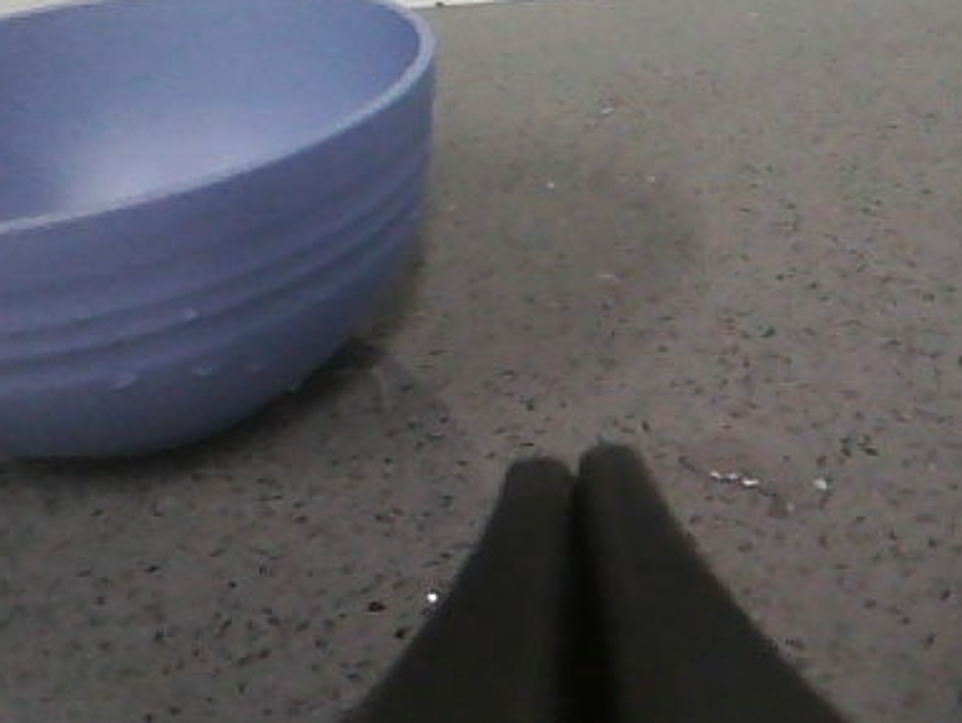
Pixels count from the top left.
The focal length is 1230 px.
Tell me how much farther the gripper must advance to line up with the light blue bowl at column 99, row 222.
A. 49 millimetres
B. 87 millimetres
B. 87 millimetres
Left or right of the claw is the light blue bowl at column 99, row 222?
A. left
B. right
A. left
